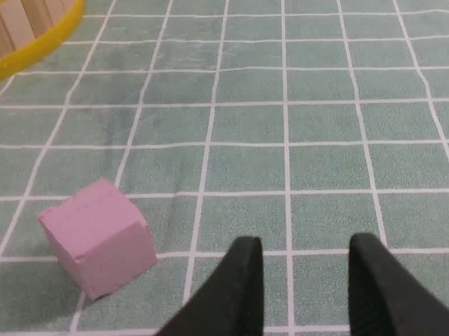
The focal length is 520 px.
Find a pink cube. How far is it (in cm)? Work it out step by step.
Position in the image: (95, 225)
Endpoints: (75, 194), (126, 283)
Span in pixels = √((126 − 75)² + (283 − 194)²) = 103 px
Real span ≈ 4.9 cm
Depth = focal length × real span / span in pixels = 520 × 4.9 / 103 = 24.7 cm
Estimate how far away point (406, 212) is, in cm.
28.1
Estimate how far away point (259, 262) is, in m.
0.108
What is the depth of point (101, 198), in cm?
24.2
